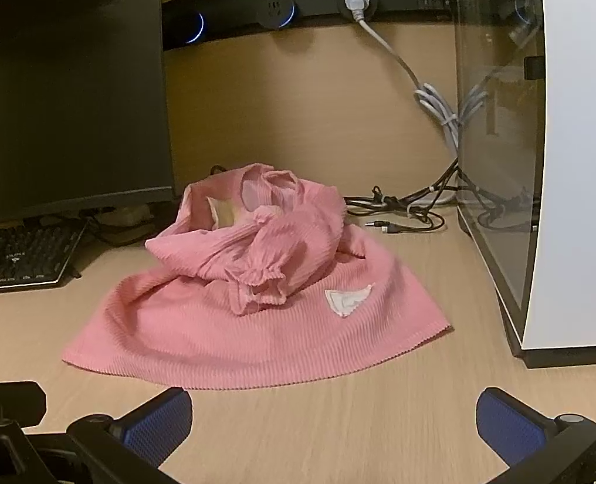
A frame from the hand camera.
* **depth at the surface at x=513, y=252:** 33.8 cm
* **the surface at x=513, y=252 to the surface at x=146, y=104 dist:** 44.4 cm
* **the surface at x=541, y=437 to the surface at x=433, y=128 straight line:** 62.1 cm
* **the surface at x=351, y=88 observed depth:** 65.8 cm
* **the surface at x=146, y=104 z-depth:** 52.3 cm
